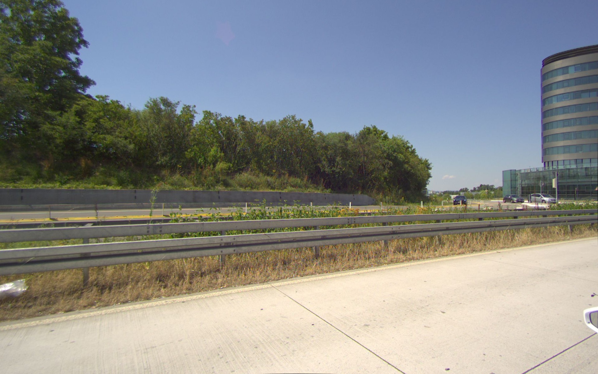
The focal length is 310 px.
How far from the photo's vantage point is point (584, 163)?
7639cm

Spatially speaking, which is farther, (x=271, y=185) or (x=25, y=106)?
(x=271, y=185)

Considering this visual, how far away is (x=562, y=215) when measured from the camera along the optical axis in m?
11.4

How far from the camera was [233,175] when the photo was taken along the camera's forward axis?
23464mm

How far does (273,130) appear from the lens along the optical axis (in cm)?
2785

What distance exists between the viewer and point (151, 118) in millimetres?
24316

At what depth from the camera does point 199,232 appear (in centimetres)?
611

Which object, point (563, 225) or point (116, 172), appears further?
point (116, 172)

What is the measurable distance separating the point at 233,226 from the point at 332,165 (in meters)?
23.9

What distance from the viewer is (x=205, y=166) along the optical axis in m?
22.1

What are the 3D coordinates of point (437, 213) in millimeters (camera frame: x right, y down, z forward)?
(3706, 619, 8374)

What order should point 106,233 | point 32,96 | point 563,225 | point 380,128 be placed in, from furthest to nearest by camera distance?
point 380,128
point 32,96
point 563,225
point 106,233

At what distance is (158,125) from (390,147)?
27.2 metres

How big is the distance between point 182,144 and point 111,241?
19119 mm

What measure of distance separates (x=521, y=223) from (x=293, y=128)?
22640 millimetres

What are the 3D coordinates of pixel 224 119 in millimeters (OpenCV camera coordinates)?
(-6433, -5643, 25768)

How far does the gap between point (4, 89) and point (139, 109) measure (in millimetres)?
7042

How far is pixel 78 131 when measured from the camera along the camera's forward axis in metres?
19.0

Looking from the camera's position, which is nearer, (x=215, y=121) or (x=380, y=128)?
(x=215, y=121)

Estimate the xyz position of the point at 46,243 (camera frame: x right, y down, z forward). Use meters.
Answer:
(-4.30, 0.87, 5.17)

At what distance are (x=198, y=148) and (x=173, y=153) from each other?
1784 millimetres

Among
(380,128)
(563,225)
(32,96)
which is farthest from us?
(380,128)

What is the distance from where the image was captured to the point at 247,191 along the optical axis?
22339 mm
